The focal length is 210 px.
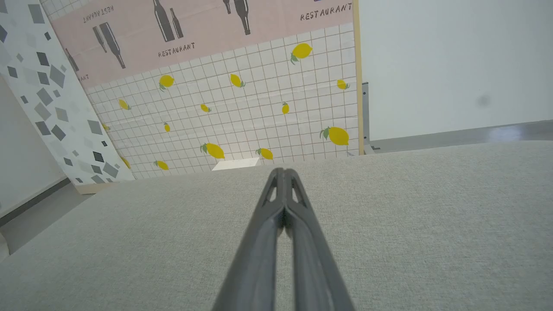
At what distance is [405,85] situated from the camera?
3.016ft

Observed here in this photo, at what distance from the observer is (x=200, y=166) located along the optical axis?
3.603ft

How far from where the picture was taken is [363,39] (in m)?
0.870

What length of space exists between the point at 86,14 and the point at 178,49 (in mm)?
419

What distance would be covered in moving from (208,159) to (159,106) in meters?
0.331

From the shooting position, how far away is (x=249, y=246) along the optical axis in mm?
66

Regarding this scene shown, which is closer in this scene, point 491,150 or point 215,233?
point 215,233

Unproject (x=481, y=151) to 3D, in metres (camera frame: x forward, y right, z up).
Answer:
(0.348, 0.342, 0.006)

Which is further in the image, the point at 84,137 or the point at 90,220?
the point at 84,137

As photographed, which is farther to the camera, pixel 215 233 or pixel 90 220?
pixel 90 220

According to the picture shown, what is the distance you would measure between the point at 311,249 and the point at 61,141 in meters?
1.689

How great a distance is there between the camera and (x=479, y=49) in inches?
31.98

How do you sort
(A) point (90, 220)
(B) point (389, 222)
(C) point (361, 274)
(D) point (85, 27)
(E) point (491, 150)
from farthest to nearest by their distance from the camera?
(D) point (85, 27), (A) point (90, 220), (E) point (491, 150), (B) point (389, 222), (C) point (361, 274)

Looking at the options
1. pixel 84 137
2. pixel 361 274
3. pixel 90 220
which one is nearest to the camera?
pixel 361 274

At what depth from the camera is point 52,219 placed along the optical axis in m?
1.198

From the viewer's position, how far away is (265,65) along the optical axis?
821mm

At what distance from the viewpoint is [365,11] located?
0.824 m

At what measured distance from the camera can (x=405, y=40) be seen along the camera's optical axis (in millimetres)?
844

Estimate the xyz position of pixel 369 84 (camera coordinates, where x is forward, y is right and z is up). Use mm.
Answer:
(942, 410, 311)

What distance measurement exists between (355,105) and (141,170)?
1.153 m

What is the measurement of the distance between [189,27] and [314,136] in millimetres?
647

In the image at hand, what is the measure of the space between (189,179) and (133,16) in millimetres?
772

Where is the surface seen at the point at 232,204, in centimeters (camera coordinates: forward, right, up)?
(34.6, -7.2, -8.1)
